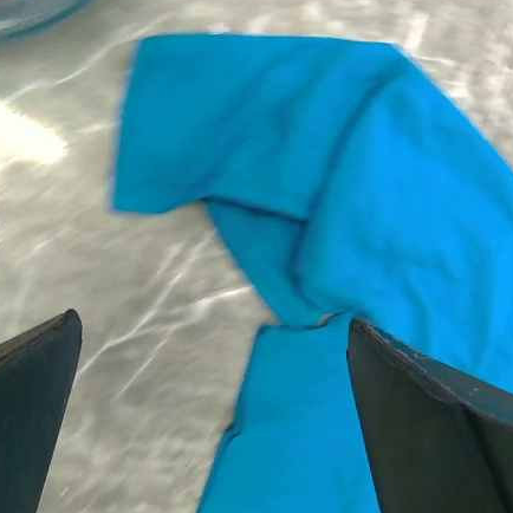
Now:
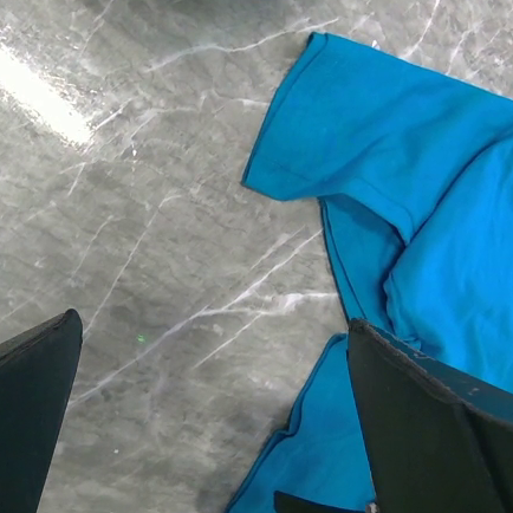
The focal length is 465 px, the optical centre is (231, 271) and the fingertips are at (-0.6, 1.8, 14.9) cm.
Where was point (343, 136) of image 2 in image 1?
[205, 133]
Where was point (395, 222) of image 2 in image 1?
[279, 207]
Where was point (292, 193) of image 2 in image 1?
[169, 203]
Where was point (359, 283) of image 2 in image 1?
[269, 270]
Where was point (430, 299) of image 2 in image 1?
[347, 269]
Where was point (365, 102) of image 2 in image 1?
[219, 92]
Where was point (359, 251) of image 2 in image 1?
[258, 240]
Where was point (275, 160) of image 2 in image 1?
[141, 176]
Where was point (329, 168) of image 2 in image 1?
[199, 169]
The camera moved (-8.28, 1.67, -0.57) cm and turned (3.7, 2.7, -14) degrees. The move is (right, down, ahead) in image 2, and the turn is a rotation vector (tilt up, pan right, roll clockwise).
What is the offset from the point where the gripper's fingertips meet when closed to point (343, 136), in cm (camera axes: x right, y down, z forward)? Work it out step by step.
Match in image 1: (205, 133)
Lens distortion: small
Without the rotation = (205, 133) rotated by (-3.7, -2.7, 14) degrees = (214, 160)
Disparity in x = 214 - 343 = -129 px
Pixels from centre = 214 - 231 = -17 px
Depth = (focal length * move right - pixels from centre * move ahead) / disparity = (465 * (-8.28) - (-17) * (-0.57)) / (-129) = (-3850.2 - 9.69) / (-129) = -3859.89 / (-129) = 29.9 cm
Right of the camera = (x - centre x) * depth / focal length = (343 - 231) * 29.9 / 465 = 7.2 cm
Down from the camera = (y - centre y) * depth / focal length = (136 - 271) * 29.9 / 465 = -8.7 cm
Offset = (right, down, depth) - fingertips = (7.2, -8.7, 29.9) - (-0.6, 1.8, 14.9) = (7.8, -10.5, 15.0) cm
Between the fingers? no
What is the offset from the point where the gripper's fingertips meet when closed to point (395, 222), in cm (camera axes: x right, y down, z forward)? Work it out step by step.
Match in image 1: (279, 207)
Lens distortion: small
Without the rotation = (279, 207) rotated by (-3.7, -2.7, 14) degrees = (267, 248)
Disparity in x = 267 - 395 = -128 px
Pixels from centre = 267 - 231 = 36 px
Depth = (focal length * move right - pixels from centre * move ahead) / disparity = (465 * (-8.28) - 36 * (-0.57)) / (-128) = (-3850.2 - (-20.52)) / (-128) = -3829.68 / (-128) = 29.9 cm
Right of the camera = (x - centre x) * depth / focal length = (395 - 231) * 29.9 / 465 = 10.5 cm
Down from the camera = (y - centre y) * depth / focal length = (222 - 271) * 29.9 / 465 = -3.2 cm
Offset = (right, down, depth) - fingertips = (10.5, -3.2, 29.9) - (-0.6, 1.8, 14.9) = (11.1, -5.0, 15.0) cm
Between the fingers? no
